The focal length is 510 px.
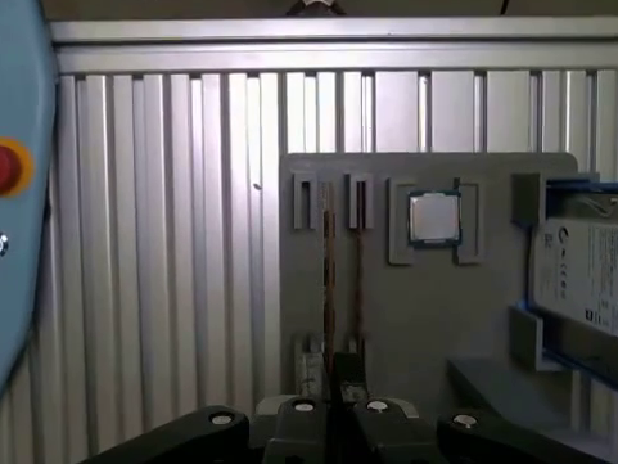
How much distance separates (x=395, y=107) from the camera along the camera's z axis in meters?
0.352

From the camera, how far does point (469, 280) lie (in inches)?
14.15

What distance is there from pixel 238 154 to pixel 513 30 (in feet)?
0.687

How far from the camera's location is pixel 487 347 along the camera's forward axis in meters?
0.364

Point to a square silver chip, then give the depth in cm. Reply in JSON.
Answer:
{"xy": [433, 217], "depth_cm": 34.2}

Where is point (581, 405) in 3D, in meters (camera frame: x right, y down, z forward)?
(0.199, 0.127, 0.381)

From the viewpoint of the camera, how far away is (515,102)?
357mm

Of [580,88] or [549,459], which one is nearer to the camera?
[549,459]

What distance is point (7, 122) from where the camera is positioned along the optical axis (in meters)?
0.305

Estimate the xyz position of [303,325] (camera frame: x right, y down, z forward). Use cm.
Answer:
(-0.4, 6.5, 35.6)

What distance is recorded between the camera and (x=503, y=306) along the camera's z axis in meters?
0.362

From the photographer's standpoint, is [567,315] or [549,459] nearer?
[549,459]

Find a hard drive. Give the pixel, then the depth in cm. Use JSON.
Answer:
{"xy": [600, 280], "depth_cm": 28.2}

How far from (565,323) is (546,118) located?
0.467ft

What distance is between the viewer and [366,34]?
34.7cm

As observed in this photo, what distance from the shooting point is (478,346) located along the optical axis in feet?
1.194

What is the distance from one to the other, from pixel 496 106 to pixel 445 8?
932 mm

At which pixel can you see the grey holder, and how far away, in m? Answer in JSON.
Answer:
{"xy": [438, 311], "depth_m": 0.360}

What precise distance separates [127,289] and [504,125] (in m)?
0.288

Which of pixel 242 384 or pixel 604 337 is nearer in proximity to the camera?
pixel 604 337
